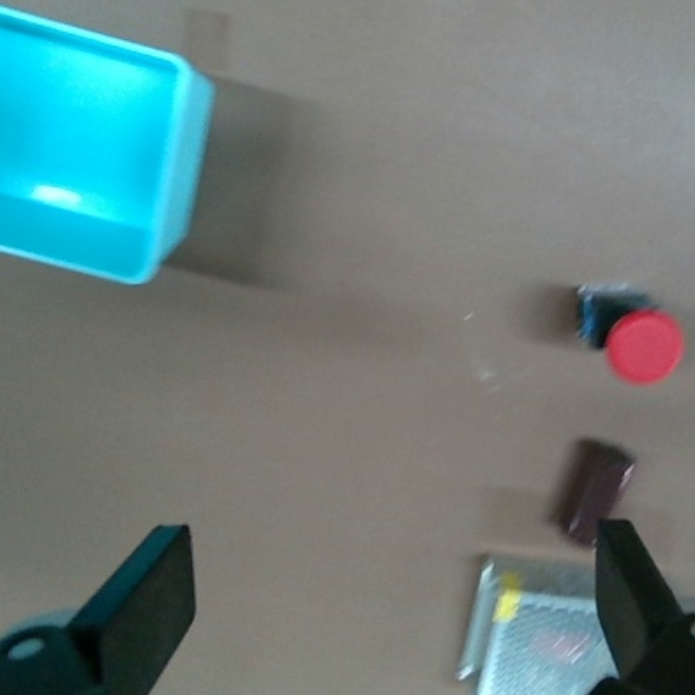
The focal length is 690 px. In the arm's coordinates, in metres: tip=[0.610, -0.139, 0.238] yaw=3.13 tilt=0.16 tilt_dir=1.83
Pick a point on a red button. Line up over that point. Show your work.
Red button: pixel (644, 343)
Going straight down, the gripper lands at: (404, 281)
Gap right in the picture ~ 0.125 m
Gap up in the picture ~ -0.021 m
Picture right, in the arm's axes = (cos(yaw), sin(yaw)) = (cos(3.13), sin(3.13)) = (-1.000, 0.012)
Picture up, in the arm's axes = (-sin(yaw), cos(yaw)) = (-0.012, -1.000)
Move = gap right * picture right + gap up * picture up = 0.125 * (-1.000, 0.012) + (-0.021) * (-0.012, -1.000) = (-0.125, 0.023) m
New position = tip + move = (0.610, -0.139) + (-0.125, 0.023) = (0.485, -0.116) m
Length of the move = sqrt((-0.125)**2 + 0.023**2) = 0.127 m
Lined up before the move (within 0.02 m)? 0.127 >= 0.02, so no
